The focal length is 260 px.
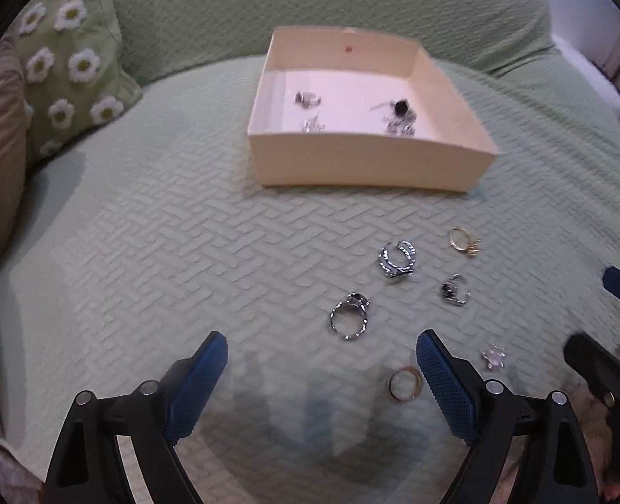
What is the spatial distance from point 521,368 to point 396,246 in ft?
0.450

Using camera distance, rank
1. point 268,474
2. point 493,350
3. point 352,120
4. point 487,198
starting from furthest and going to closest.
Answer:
1. point 352,120
2. point 487,198
3. point 493,350
4. point 268,474

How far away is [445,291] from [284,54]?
29.3cm

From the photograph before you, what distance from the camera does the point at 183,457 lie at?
107mm

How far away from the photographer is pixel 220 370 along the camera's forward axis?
0.336ft

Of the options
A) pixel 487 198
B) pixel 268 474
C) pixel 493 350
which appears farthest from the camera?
pixel 487 198

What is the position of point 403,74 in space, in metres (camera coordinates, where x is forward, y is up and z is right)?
(0.257, 0.225, 0.115)

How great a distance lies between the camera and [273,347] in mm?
138

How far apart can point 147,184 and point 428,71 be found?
0.299 m

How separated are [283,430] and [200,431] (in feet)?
0.163

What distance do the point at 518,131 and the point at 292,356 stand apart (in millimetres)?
357

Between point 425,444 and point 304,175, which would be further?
point 304,175

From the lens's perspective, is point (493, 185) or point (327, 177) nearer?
point (327, 177)

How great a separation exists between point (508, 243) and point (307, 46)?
0.943ft

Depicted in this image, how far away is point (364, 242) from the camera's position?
0.166 meters

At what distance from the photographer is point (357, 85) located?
24.4 centimetres

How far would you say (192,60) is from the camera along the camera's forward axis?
26.9 centimetres

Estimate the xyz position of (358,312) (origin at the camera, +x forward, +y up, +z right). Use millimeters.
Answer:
(148, -35, 28)

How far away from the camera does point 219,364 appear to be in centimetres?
10.3

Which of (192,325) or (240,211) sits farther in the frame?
(240,211)

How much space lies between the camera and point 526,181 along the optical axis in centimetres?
19.9

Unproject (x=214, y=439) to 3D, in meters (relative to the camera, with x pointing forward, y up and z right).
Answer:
(0.114, -0.107, -0.057)

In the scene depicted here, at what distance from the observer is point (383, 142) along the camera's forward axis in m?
0.142
